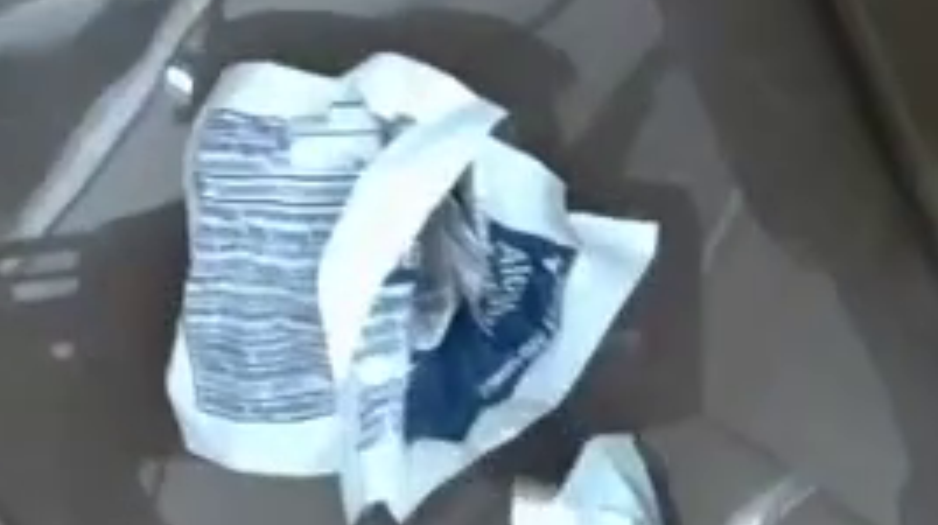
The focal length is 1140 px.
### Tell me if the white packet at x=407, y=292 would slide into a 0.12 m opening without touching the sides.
yes

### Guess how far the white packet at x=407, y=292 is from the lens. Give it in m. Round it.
About 0.12 m.

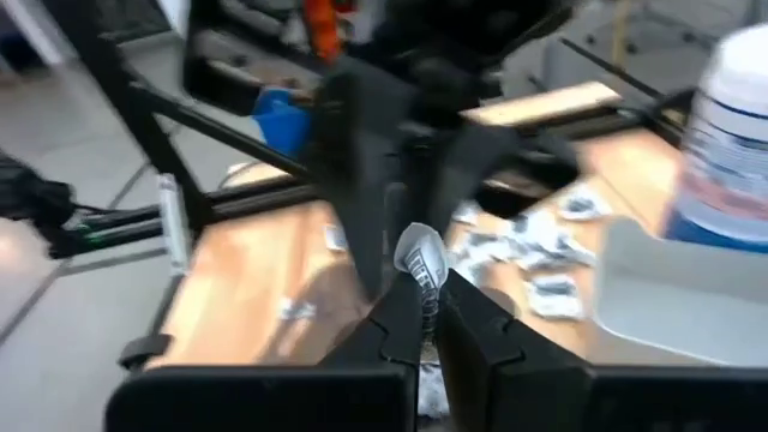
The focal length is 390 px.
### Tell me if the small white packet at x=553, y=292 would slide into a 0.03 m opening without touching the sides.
no

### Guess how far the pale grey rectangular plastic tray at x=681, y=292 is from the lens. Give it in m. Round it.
About 0.37 m.

